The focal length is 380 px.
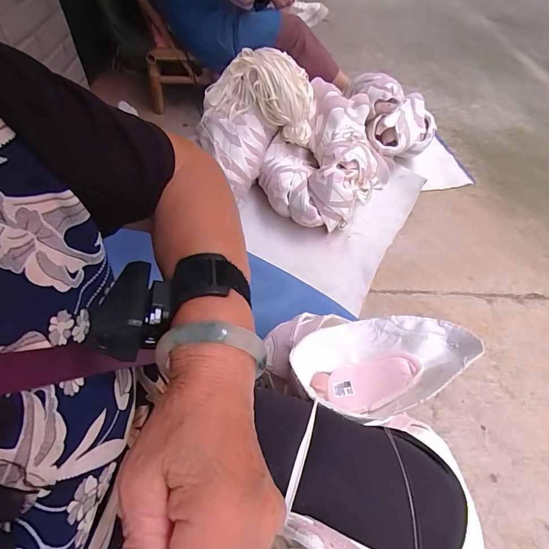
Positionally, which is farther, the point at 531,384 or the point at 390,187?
the point at 390,187

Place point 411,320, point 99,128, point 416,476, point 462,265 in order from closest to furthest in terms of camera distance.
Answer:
point 99,128, point 416,476, point 411,320, point 462,265

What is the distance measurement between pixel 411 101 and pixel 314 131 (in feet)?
1.14

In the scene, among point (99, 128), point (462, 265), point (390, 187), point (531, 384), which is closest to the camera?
point (99, 128)

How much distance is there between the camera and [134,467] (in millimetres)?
163

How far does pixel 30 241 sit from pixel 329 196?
34.77 inches

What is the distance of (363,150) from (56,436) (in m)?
1.04

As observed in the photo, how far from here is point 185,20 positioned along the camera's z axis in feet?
4.05

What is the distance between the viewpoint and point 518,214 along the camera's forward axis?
125.4 centimetres

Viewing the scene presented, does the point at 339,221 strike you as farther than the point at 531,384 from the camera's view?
Yes

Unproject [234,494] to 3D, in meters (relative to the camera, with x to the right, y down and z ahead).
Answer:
(-0.016, 0.089, 0.155)

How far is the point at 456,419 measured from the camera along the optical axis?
2.653ft

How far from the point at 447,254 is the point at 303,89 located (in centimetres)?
62.4

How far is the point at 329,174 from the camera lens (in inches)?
39.45

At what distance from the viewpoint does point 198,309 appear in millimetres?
219

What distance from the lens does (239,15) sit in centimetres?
123.5

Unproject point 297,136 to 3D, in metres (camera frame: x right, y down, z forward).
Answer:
(0.066, -0.401, 1.104)

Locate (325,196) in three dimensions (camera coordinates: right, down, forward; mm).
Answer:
(136, -211, 1024)

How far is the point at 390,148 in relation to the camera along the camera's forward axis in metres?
1.24

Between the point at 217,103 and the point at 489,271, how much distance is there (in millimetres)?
888

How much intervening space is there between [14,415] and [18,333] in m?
0.04

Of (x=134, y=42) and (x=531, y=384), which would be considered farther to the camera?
(x=134, y=42)

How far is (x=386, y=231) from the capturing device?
1.15 m
